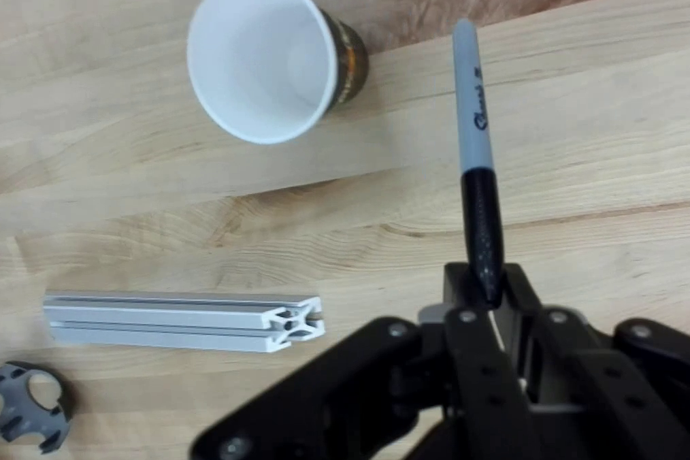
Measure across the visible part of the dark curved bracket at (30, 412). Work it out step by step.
Actual size ≈ 11.3 cm
Endpoints: (9, 361), (47, 453)
Size in pixels = √((47 - 9)² + (453 - 361)²) = 100 px
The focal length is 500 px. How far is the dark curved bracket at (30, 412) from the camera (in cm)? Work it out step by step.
Depth = focal length × actual size / size in pixels = 500 × 11.3 / 100 = 56.5 cm
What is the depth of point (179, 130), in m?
0.42
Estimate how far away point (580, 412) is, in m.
0.10
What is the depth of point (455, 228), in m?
0.39
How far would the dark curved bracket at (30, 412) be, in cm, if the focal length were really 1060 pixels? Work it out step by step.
Depth = focal length × actual size / size in pixels = 1060 × 11.3 / 100 = 119.8 cm
